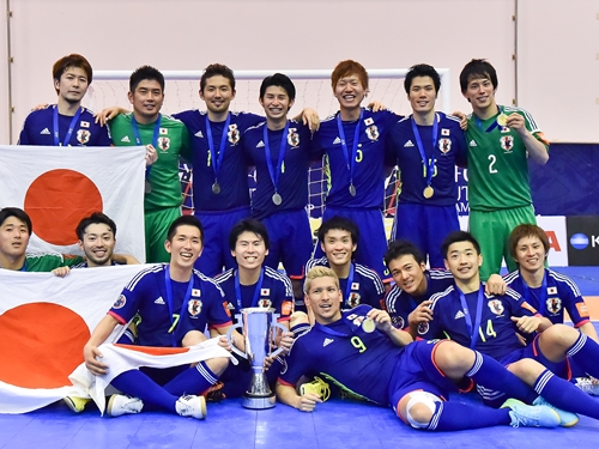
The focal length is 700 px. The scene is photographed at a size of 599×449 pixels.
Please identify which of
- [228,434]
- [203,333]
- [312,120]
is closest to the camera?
[228,434]

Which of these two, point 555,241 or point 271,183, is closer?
point 271,183

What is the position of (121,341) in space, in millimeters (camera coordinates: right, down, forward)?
(-1153, 761, 4512)

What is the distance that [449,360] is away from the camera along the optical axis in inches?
154

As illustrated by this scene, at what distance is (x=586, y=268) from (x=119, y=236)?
27.2ft

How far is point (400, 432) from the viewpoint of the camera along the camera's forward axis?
3.78 metres

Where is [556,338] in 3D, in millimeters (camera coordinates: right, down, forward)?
(1470, 651, 4038)

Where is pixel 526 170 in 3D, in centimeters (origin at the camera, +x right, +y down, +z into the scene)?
(174, -41, 541)

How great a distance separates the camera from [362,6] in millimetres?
12525

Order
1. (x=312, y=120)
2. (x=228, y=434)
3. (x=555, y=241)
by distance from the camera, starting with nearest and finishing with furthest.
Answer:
(x=228, y=434), (x=312, y=120), (x=555, y=241)

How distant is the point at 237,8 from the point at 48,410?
31.5 feet

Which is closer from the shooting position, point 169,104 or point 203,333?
point 203,333

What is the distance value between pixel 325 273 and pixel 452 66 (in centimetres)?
911

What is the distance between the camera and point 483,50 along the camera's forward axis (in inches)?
494

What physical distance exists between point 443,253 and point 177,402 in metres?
1.97

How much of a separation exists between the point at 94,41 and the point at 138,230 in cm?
808

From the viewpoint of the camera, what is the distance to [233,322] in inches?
184

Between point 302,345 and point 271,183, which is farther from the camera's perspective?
point 271,183

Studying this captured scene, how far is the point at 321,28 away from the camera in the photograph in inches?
494

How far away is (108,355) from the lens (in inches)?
163

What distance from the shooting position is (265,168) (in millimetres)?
5443

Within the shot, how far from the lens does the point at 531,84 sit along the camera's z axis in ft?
41.7

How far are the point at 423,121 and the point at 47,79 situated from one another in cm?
901
